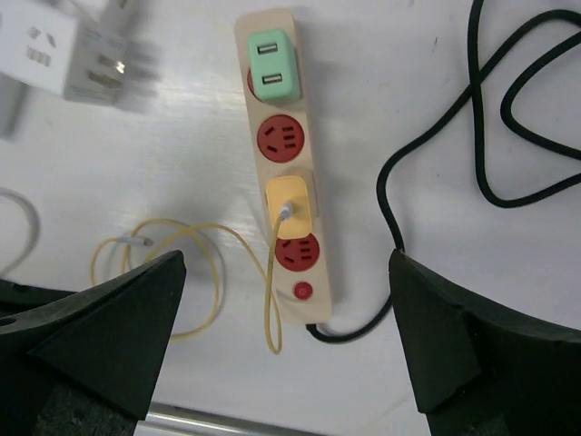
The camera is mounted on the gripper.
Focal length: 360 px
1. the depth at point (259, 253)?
Close to 32.8 centimeters.
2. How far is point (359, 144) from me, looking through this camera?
About 29.7 centimeters.
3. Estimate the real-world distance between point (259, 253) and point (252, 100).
13.5 centimeters
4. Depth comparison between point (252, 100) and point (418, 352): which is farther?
That would be point (252, 100).
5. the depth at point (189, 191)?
32.5 centimeters.
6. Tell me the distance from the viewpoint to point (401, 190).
Roughly 30.0 centimeters from the viewpoint.
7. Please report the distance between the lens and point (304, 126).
Roughly 27.1 centimeters from the viewpoint.
